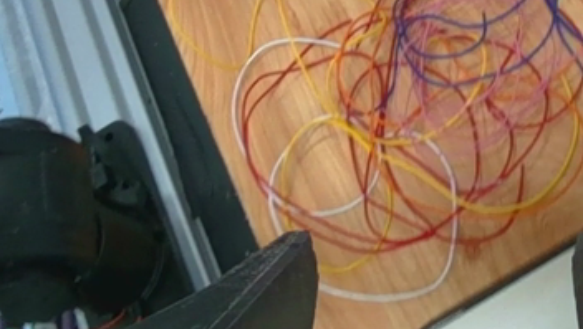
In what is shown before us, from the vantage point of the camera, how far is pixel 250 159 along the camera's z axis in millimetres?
481

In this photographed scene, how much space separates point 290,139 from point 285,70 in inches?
1.93

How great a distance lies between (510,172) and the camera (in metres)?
0.401

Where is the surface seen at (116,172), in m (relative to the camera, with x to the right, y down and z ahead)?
(-0.111, 0.005, 0.506)

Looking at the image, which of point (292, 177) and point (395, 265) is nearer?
point (395, 265)

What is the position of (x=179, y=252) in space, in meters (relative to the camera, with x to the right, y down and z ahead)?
(-0.068, 0.056, 0.480)

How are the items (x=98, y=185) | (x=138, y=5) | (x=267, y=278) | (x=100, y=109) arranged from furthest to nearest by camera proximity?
(x=138, y=5), (x=100, y=109), (x=98, y=185), (x=267, y=278)

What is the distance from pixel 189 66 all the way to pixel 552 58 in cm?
25.3

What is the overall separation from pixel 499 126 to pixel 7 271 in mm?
266

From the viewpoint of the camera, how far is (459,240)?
401 mm

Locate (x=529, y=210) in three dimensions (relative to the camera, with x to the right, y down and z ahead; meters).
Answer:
(0.135, 0.027, 0.390)

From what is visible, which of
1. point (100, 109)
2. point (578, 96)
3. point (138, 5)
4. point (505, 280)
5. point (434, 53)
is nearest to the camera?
point (505, 280)

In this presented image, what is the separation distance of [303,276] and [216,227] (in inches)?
13.89

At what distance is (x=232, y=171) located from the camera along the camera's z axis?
0.485 m

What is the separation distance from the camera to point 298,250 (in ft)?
0.439

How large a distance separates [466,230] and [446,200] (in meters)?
0.022

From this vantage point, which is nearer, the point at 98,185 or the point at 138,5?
the point at 98,185

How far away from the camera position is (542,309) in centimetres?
36.7

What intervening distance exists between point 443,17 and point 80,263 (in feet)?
0.839

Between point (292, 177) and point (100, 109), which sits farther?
point (100, 109)

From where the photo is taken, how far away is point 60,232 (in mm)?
365

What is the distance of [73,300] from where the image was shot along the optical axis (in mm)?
401

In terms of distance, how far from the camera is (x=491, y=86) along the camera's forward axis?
16.61 inches
